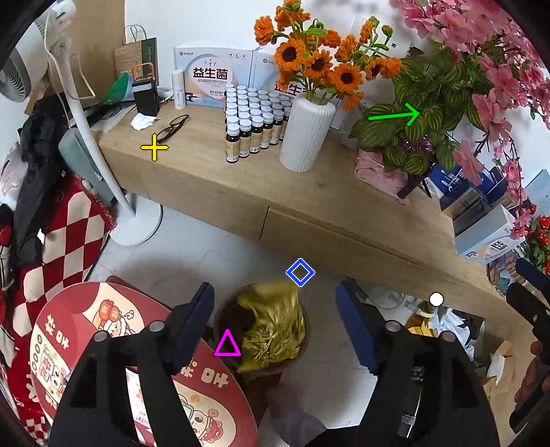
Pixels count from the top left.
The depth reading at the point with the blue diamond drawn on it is 88.8 centimeters.
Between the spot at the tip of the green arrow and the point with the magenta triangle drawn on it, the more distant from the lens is the point with the magenta triangle drawn on it.
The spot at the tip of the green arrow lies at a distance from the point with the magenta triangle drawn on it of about 80.1 centimeters.
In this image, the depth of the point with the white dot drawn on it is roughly 64.3 centimeters.
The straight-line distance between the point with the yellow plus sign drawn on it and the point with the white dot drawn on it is 115.1 centimeters.
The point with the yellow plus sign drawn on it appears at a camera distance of 51.0 centimeters.
